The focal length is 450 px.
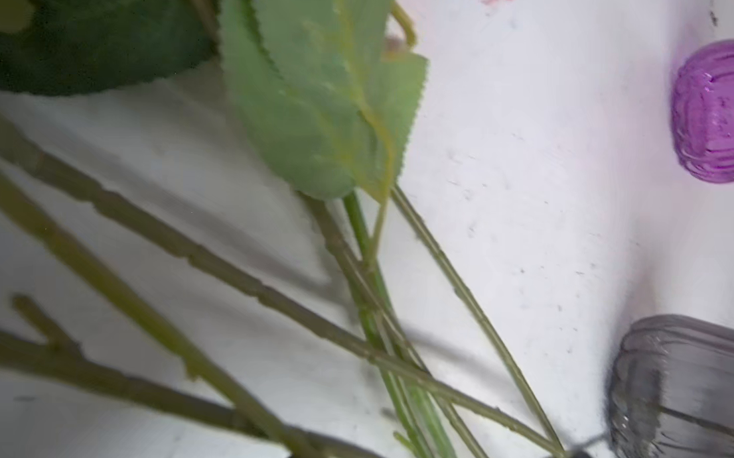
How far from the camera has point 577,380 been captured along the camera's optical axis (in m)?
0.23

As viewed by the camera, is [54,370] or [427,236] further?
[427,236]

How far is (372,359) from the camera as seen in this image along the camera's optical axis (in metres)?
0.15

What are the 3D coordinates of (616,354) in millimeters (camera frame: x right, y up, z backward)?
(158, -74, -264)

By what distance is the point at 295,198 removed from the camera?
13.5 centimetres

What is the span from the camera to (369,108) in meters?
0.12

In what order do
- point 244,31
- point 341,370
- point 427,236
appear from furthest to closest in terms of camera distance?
point 427,236
point 341,370
point 244,31

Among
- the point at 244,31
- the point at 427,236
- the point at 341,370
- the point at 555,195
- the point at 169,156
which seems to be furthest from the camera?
the point at 555,195

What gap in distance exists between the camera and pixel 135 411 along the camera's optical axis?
0.372 ft

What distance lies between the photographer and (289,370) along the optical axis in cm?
13.5

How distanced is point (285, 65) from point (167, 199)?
43mm

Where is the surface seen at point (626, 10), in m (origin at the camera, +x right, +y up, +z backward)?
(0.172, 0.136, -0.271)

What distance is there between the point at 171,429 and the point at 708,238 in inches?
17.95

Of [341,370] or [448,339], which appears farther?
[448,339]

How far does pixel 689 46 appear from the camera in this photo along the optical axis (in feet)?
1.14

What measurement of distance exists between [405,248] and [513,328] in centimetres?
7.6

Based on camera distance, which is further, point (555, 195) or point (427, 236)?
point (555, 195)

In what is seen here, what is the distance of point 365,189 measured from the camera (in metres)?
0.12

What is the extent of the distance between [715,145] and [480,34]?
0.809ft

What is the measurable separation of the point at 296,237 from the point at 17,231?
6.0cm

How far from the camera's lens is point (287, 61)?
9.9 cm

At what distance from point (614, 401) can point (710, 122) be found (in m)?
0.21

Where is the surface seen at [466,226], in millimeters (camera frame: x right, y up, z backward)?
(42, 1, -180)
